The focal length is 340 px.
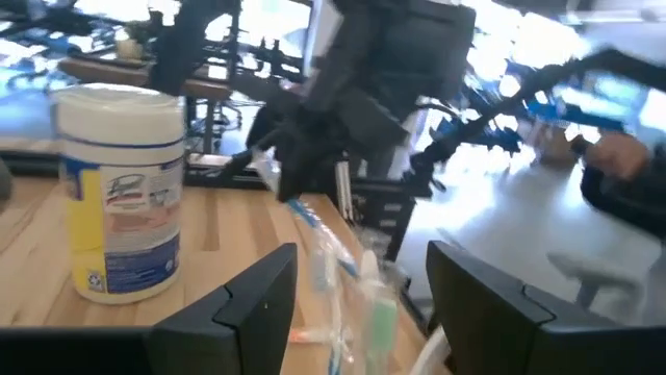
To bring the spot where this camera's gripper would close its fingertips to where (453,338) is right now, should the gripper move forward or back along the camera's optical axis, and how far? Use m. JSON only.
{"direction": "back", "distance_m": 0.021}

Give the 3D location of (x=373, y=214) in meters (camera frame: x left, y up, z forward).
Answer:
(-0.090, -0.055, 0.802)

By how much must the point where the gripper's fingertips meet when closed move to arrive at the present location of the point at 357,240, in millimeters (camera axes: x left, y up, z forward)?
(-29, -67, 480)

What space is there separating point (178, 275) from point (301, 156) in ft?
0.732

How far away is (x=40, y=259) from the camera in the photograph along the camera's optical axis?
1.288 feet

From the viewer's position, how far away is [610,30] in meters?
4.599

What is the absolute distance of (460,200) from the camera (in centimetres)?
345.0

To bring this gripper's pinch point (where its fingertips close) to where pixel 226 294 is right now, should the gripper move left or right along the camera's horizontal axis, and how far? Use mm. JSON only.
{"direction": "left", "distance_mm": 32}

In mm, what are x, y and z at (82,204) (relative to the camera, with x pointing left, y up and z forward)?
(232, -13, 306)

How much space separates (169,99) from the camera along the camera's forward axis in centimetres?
33.5

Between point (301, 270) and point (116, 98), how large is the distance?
30.2 cm

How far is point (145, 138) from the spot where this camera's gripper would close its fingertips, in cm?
26.8

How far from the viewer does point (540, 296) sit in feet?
0.225

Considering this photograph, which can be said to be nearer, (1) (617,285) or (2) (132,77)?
(1) (617,285)

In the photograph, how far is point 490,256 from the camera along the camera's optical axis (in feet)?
8.125

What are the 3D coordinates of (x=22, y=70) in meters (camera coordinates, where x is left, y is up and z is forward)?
(3.211, 1.235, 3.426)

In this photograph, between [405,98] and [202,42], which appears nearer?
[405,98]

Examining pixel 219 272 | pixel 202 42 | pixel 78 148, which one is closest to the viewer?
pixel 78 148

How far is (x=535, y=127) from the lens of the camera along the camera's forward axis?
16.352 feet

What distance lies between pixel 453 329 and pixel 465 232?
290.1cm

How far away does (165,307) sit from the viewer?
36.6cm

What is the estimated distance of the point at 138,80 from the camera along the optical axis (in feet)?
5.347

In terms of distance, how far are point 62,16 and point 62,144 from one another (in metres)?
4.162

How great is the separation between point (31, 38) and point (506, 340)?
4659mm

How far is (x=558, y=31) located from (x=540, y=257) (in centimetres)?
376.4

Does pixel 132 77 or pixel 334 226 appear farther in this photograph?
pixel 132 77

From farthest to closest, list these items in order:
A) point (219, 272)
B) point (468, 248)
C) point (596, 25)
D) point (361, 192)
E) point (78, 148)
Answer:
point (596, 25), point (468, 248), point (361, 192), point (219, 272), point (78, 148)
